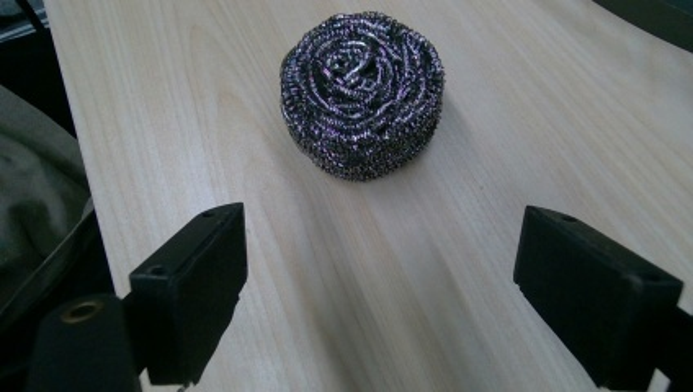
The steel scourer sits 11.4 cm from the camera.
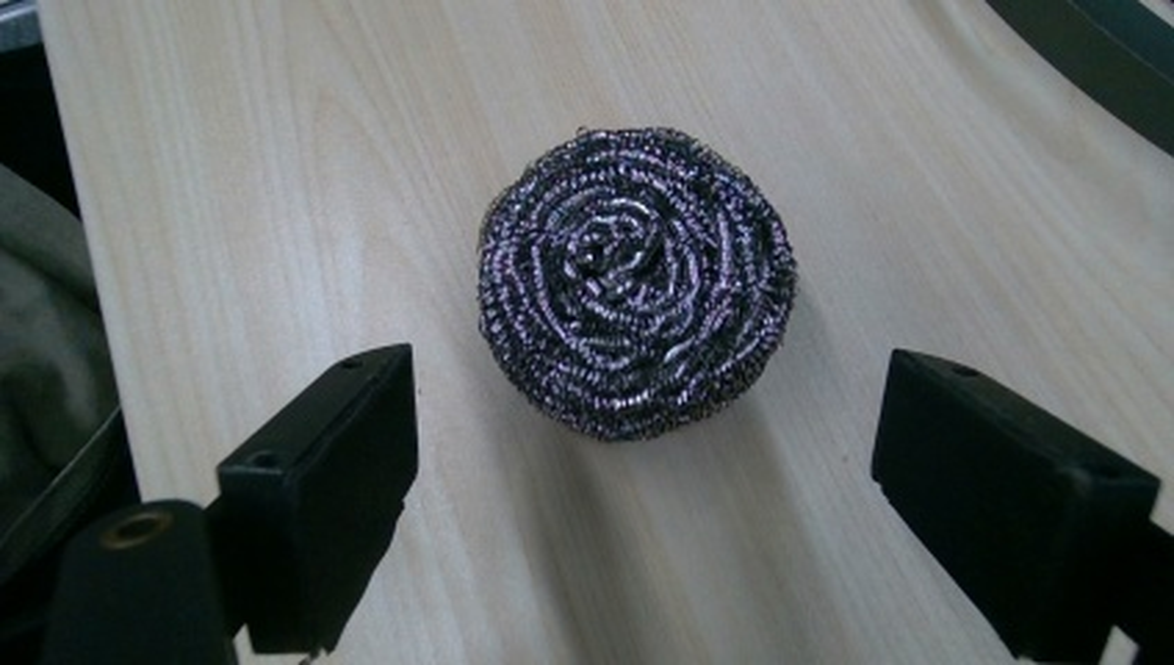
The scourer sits 10.2 cm from the camera.
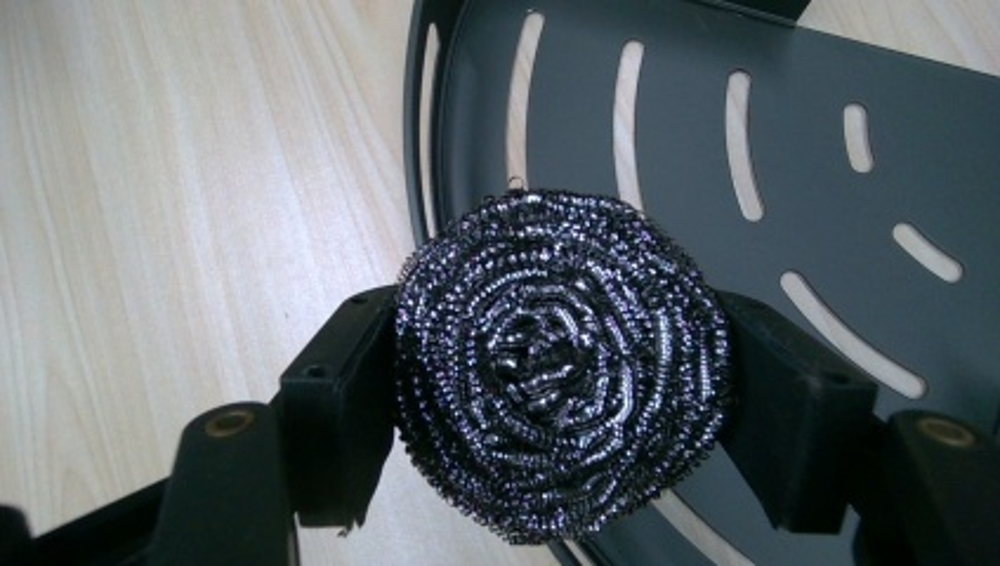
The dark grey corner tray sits 18.3 cm from the camera.
